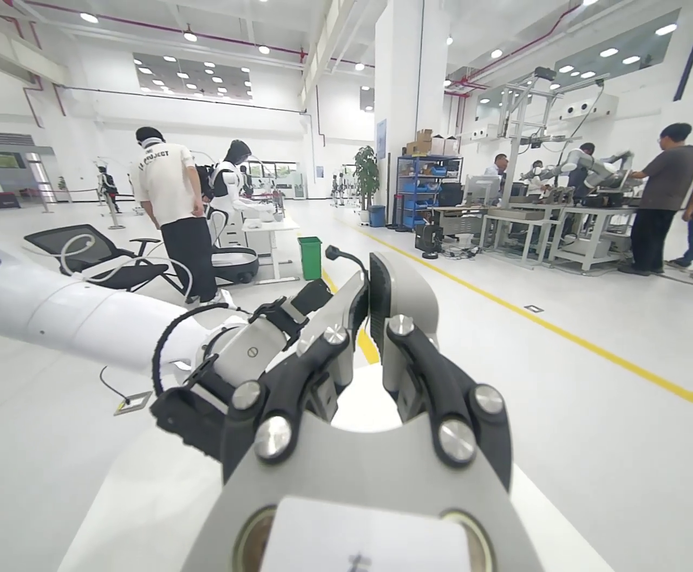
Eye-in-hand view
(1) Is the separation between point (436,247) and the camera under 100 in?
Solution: No
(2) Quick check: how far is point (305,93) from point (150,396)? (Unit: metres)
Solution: 7.772 m
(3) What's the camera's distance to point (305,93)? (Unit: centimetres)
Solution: 672.4 cm
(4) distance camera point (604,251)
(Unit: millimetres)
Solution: 3072 mm
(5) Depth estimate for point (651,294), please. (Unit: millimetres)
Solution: 2578 mm
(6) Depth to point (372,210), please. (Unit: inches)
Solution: 216.3 in
